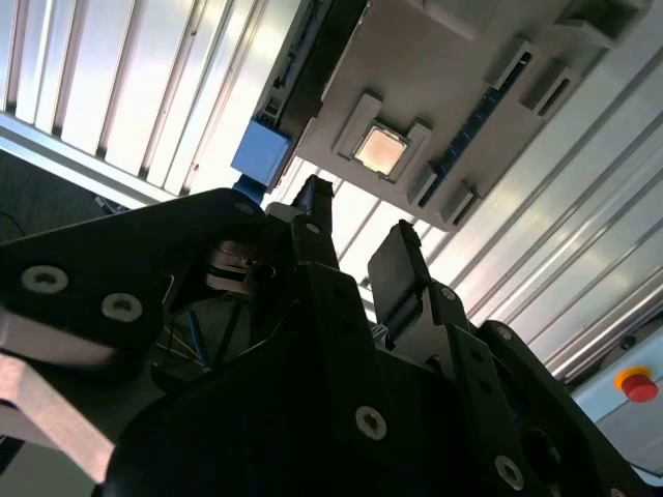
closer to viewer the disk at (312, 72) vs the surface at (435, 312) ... the surface at (435, 312)
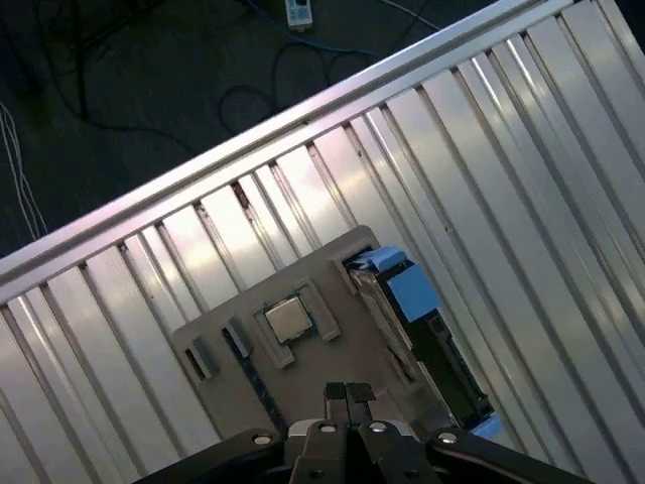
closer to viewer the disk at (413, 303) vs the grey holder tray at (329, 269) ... the disk
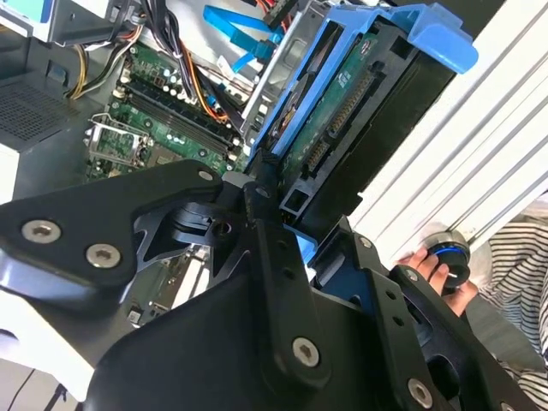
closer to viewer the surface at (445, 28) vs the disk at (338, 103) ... the surface at (445, 28)
